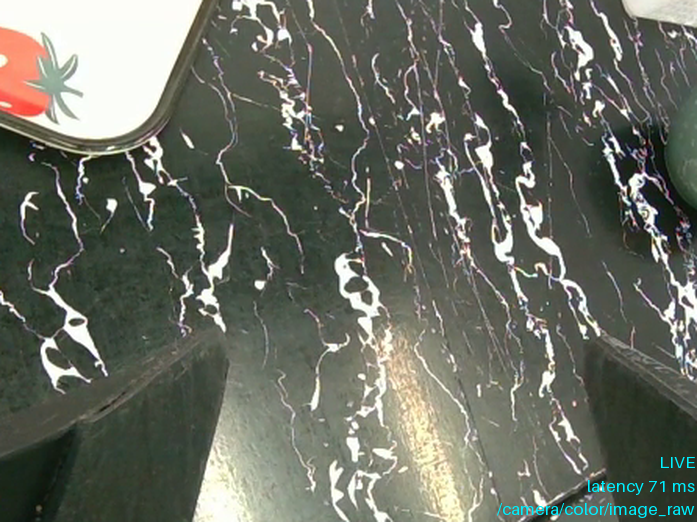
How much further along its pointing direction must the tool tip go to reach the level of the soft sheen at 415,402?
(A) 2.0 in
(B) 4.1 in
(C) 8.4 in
(B) 4.1 in
